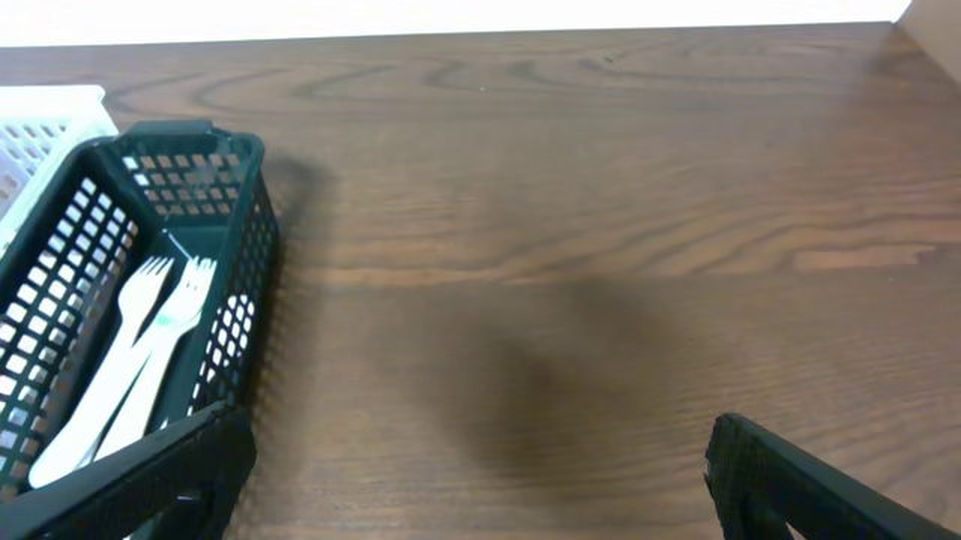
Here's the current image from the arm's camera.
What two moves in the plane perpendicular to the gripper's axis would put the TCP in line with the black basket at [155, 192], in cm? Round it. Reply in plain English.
To line the gripper up with the black basket at [155, 192] in its own frame, it should move 24cm left and 3cm down.
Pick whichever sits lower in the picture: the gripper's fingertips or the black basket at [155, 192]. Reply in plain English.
The gripper's fingertips are lower in the picture.
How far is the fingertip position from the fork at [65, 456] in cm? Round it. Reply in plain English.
The distance from the fingertips to the fork at [65, 456] is 31cm.
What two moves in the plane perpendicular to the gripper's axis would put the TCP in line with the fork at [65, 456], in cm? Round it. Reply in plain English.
The in-plane displacement from the gripper axis to the fork at [65, 456] amounts to 24cm left and 14cm down.
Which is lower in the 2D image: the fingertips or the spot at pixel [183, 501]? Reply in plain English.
In the 2D image, the spot at pixel [183, 501] appears lower than the fingertips.
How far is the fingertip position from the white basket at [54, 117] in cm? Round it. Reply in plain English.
The distance from the fingertips to the white basket at [54, 117] is 44cm.
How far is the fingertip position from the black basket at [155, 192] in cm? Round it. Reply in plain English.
The distance from the fingertips to the black basket at [155, 192] is 37cm.
